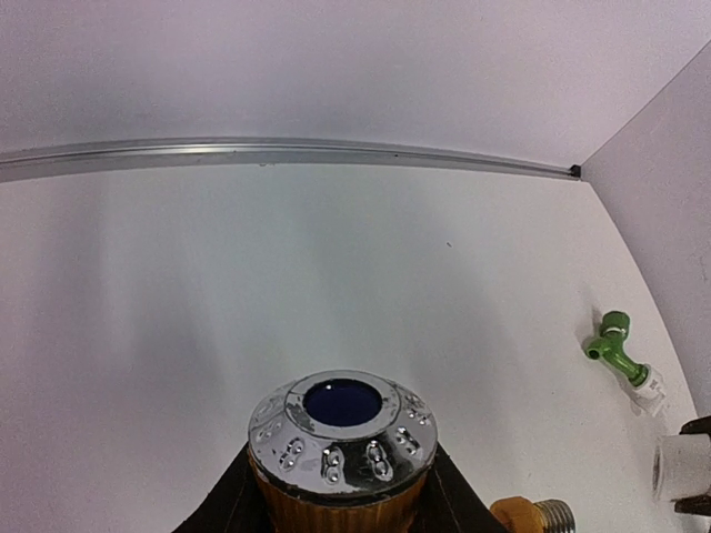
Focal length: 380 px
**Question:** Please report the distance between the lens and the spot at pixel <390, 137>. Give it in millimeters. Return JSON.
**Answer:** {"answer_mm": 423}

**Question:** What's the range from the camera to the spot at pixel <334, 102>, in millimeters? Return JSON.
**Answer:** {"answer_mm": 351}

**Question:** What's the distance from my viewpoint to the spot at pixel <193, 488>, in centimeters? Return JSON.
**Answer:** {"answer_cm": 17.7}

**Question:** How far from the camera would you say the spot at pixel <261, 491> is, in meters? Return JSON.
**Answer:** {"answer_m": 0.072}

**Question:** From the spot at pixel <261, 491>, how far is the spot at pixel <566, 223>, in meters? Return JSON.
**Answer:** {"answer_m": 0.552}

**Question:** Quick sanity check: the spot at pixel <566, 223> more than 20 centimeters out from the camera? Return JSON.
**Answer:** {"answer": true}

